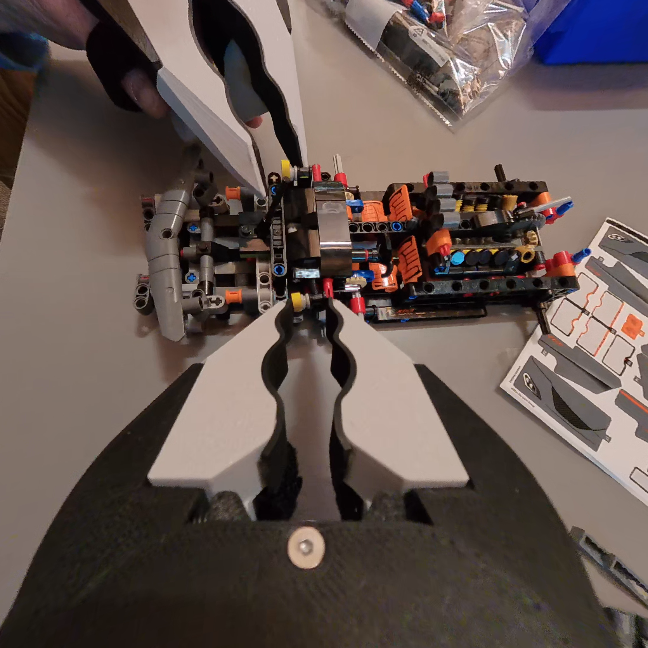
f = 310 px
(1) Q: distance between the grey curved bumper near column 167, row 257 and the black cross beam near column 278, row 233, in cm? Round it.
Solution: Just about 6 cm.
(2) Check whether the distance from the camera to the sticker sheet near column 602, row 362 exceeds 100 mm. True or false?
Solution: True
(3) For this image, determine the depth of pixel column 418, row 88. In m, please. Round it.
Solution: Its depth is about 0.25 m.
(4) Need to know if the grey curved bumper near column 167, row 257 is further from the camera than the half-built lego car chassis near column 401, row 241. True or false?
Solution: False
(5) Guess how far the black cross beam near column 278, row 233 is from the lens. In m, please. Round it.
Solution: Roughly 0.16 m.
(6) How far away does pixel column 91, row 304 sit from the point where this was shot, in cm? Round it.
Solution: I'd say 17 cm.
